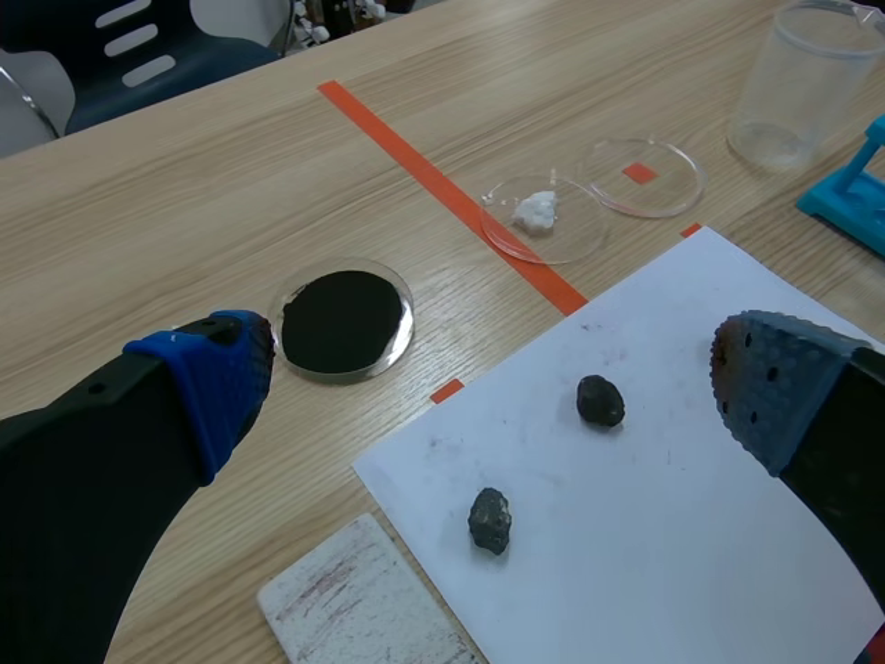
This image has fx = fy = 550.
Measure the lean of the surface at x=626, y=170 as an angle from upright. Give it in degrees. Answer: approximately 89°
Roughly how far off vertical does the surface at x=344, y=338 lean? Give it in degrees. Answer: approximately 89°
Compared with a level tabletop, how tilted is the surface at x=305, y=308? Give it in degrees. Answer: approximately 3°
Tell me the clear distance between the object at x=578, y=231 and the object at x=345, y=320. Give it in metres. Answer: approximately 0.074 m
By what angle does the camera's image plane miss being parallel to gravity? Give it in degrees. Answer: approximately 54°
